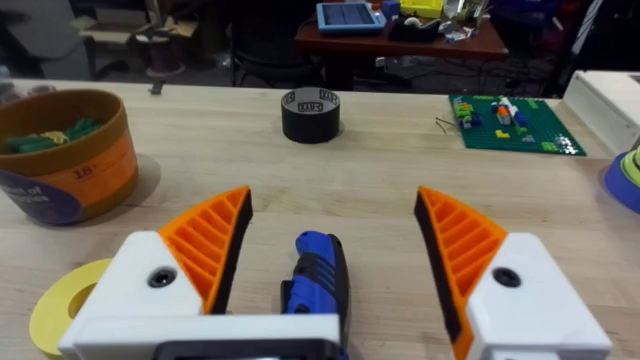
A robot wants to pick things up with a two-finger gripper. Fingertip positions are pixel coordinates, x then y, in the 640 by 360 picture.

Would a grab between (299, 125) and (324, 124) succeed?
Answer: No

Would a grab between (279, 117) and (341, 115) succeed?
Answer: Yes

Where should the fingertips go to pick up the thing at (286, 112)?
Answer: [[279, 116], [341, 116]]

